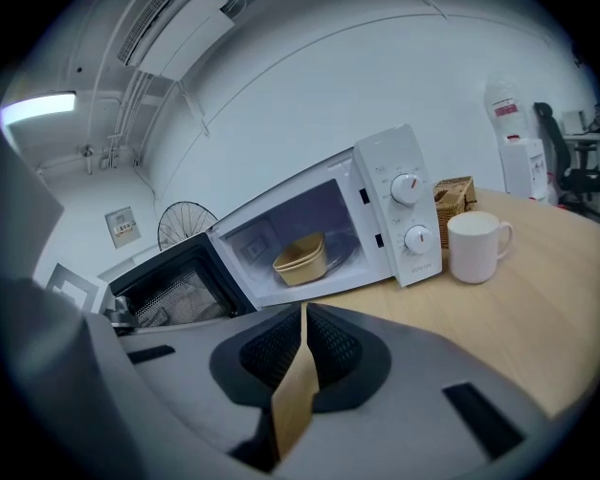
Point to any container, then give the depth in centimetres. Write "absent" for anything that's not in the picture.
=> column 300, row 260, 29.1 cm
Is the spot at column 230, row 112 less than 190 cm from the camera? (Y/N)
=> Y
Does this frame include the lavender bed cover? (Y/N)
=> N
